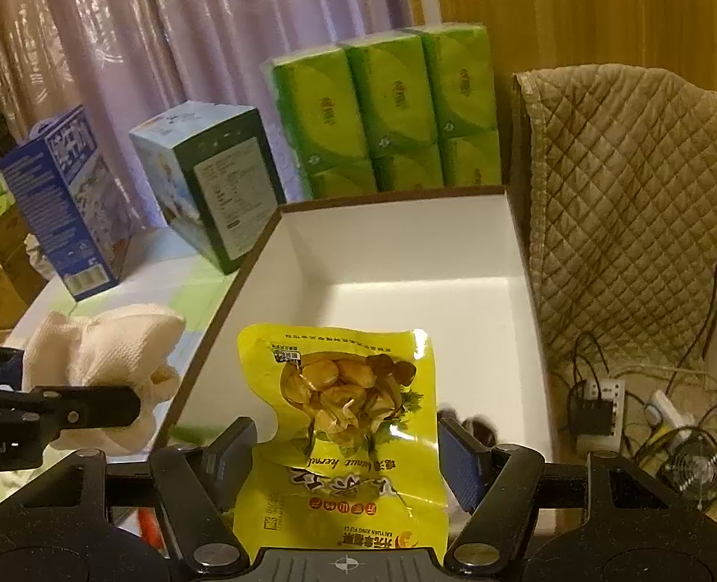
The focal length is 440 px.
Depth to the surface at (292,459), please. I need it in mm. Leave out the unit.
131
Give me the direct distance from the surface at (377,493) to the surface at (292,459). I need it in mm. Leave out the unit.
29
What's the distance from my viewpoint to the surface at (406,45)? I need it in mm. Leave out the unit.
426
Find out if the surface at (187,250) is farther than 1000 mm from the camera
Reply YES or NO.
NO
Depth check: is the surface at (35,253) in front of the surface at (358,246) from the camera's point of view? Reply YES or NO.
NO
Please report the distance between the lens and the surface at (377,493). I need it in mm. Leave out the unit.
127
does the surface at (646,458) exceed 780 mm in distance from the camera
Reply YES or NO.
NO
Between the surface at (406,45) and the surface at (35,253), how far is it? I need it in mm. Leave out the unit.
1228
